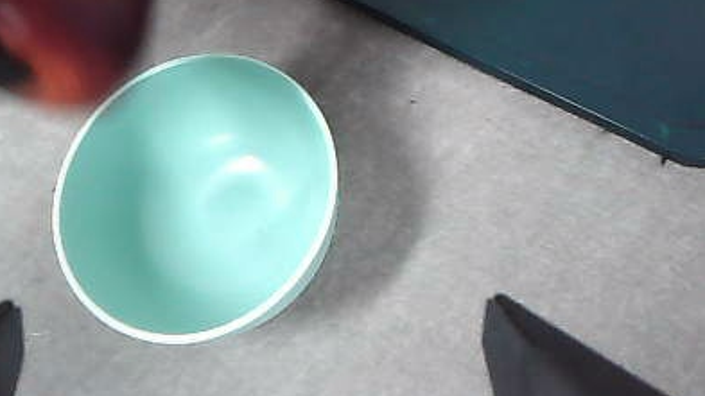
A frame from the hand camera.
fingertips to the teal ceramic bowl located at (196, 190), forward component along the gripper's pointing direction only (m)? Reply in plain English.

About 0.237 m.

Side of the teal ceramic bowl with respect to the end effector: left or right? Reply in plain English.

left

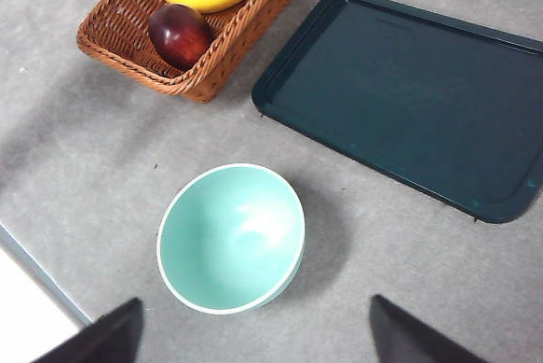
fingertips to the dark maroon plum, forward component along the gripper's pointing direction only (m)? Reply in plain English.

About 0.361 m.

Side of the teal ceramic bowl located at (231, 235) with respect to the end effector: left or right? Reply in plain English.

left

